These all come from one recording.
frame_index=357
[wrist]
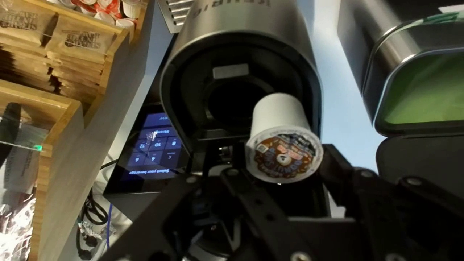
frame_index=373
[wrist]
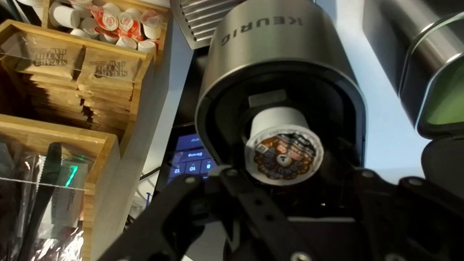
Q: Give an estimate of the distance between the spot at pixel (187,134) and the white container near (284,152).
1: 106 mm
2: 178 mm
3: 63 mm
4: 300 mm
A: 2
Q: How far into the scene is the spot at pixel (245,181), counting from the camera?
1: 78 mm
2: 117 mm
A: 2
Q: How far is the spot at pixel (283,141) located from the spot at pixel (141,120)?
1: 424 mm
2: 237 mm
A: 2
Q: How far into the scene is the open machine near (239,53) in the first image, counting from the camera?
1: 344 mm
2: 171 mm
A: 2
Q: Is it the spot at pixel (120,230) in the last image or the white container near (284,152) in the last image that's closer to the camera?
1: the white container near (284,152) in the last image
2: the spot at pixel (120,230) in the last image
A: 1
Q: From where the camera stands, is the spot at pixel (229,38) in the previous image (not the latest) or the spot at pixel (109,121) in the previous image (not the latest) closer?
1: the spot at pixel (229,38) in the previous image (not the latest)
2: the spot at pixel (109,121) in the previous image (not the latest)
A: 1
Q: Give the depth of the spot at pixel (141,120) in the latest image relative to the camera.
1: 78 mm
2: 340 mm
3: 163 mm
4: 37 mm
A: 2
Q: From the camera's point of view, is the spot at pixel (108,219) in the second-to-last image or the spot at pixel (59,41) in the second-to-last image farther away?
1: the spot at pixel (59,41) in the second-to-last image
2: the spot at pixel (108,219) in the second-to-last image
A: 2
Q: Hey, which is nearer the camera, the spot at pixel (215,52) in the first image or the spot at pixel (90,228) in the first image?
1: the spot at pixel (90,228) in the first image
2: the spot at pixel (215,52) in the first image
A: 2
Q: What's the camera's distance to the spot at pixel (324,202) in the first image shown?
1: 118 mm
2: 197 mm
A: 2
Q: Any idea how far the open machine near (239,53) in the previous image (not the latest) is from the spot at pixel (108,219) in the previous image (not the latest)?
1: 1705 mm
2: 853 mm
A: 2
